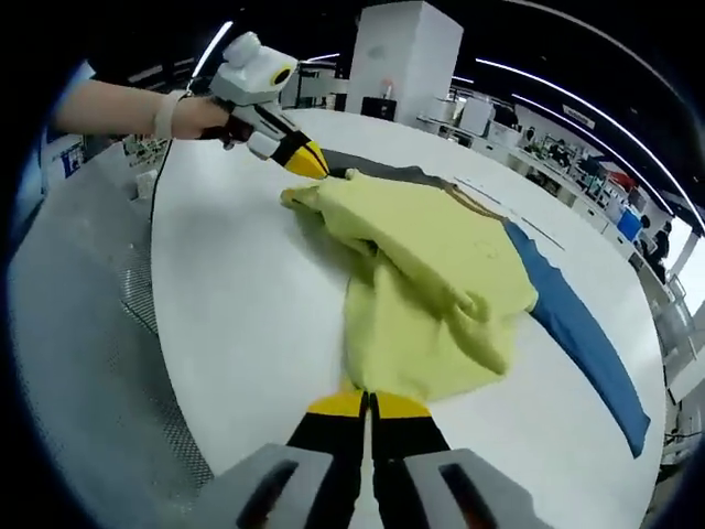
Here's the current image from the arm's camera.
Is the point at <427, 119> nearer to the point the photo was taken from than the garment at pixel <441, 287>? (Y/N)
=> N
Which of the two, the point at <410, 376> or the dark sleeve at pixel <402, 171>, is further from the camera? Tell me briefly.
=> Looks like the dark sleeve at pixel <402, 171>.
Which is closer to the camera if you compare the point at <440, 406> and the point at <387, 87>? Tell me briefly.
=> Should be the point at <440, 406>.
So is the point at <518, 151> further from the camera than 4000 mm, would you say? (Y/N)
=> N
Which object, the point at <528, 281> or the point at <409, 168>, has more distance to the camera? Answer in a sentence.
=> I think the point at <409, 168>.
